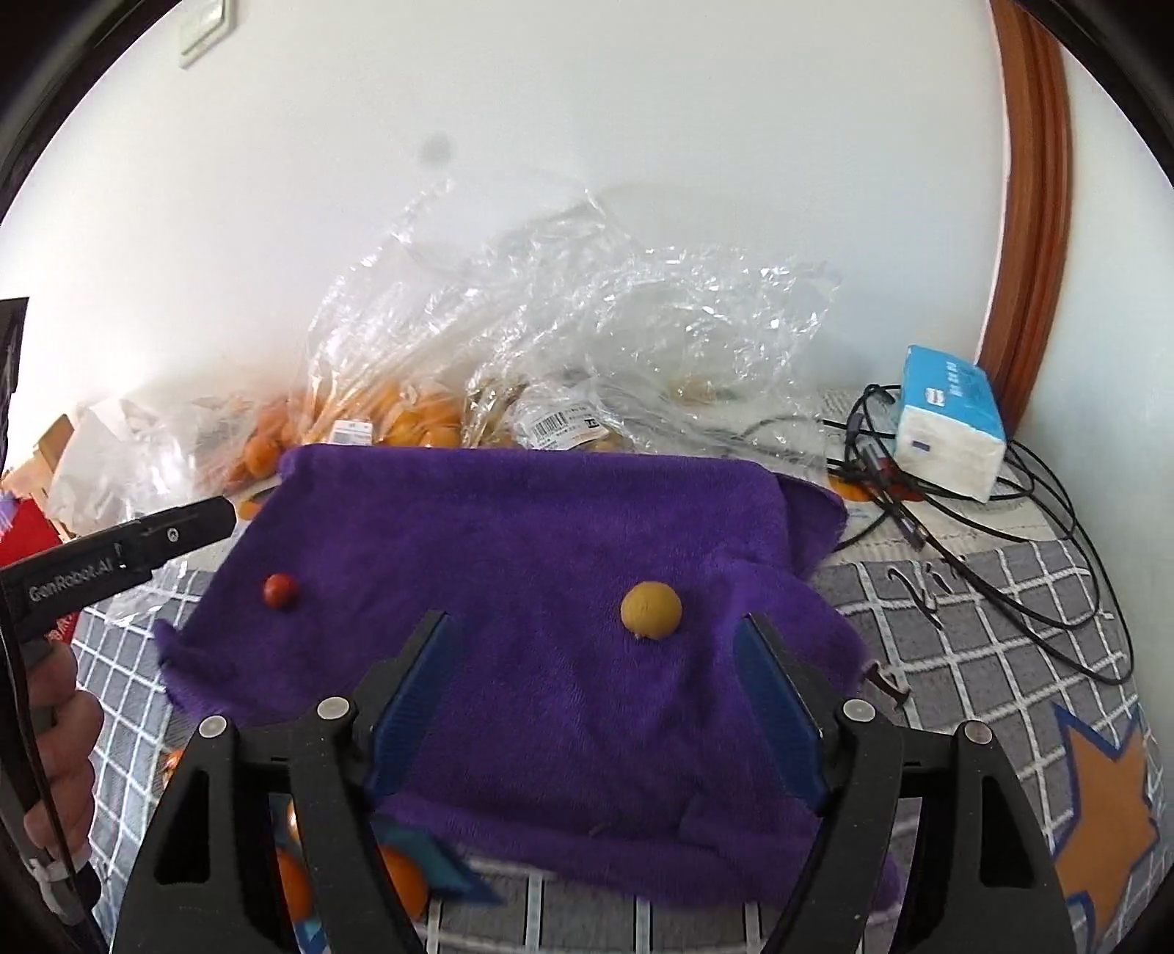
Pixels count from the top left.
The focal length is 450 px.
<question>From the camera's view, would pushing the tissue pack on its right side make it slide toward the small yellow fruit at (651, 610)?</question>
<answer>Yes</answer>
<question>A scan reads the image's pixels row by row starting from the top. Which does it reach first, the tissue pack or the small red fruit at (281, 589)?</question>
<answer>The tissue pack</answer>
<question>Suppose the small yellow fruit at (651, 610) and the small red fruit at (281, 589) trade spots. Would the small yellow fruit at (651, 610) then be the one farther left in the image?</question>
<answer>Yes</answer>
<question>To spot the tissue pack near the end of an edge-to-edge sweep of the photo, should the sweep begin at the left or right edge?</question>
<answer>Left</answer>
